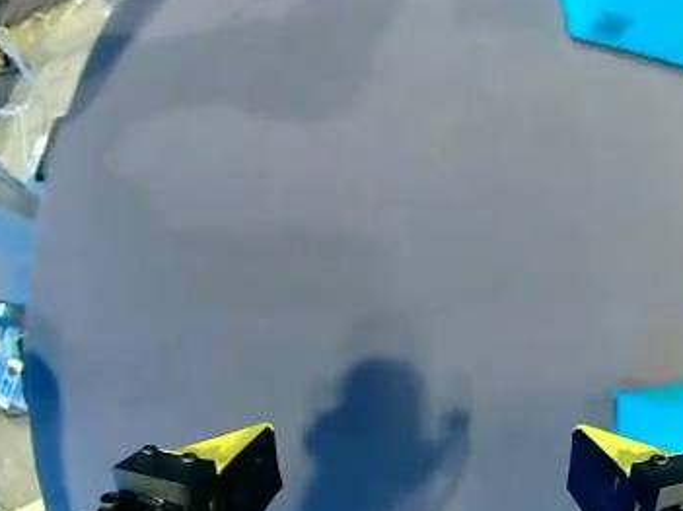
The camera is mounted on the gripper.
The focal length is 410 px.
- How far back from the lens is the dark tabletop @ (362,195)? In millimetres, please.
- 366 mm
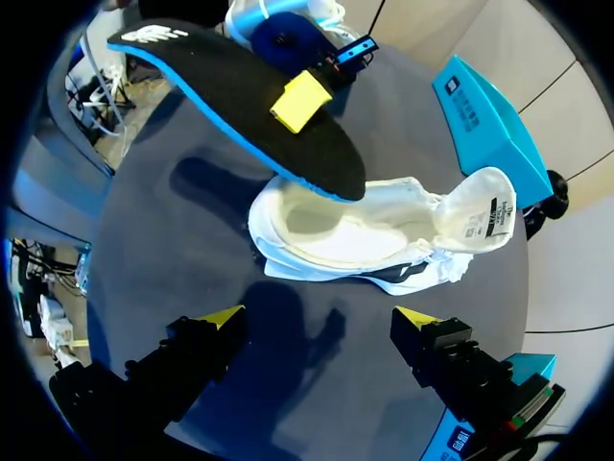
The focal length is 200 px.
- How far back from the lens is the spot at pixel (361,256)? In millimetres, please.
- 220 mm
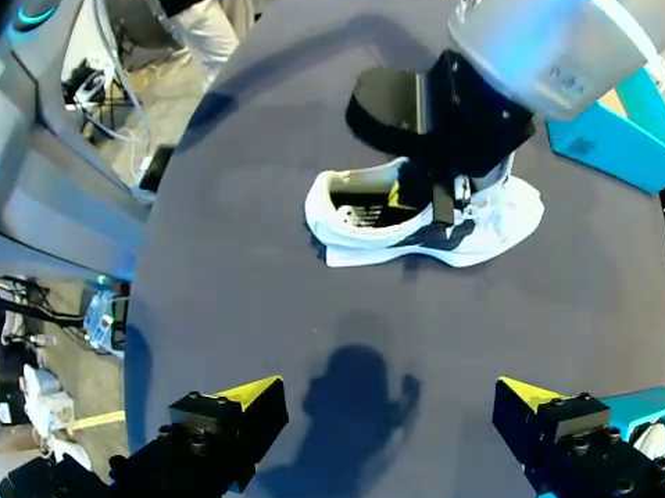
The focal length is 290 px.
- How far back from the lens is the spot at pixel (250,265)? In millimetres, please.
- 369 mm
